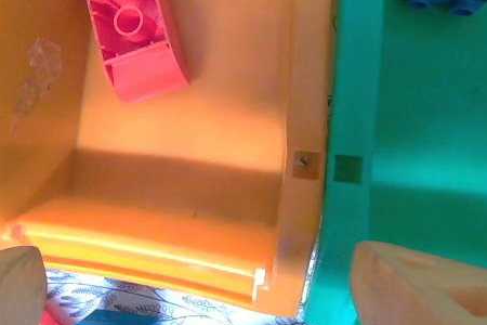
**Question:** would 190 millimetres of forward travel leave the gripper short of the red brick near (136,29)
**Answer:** no

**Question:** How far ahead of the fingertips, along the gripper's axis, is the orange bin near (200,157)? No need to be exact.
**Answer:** 9 centimetres

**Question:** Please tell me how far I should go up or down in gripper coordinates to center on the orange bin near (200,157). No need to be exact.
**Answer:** 3 centimetres down

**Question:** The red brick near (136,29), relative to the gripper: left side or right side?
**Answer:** left

